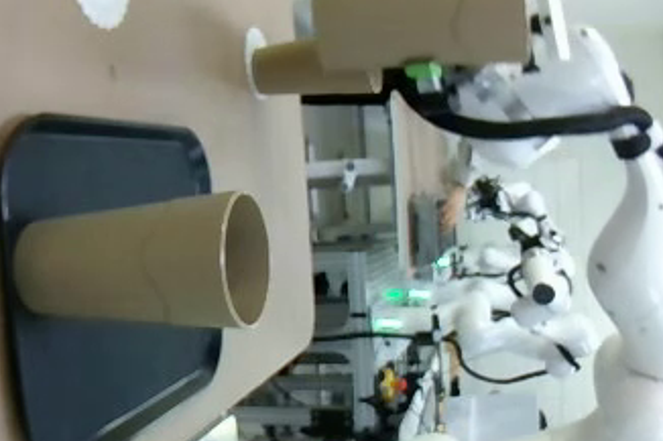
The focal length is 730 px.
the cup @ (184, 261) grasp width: 7.1cm
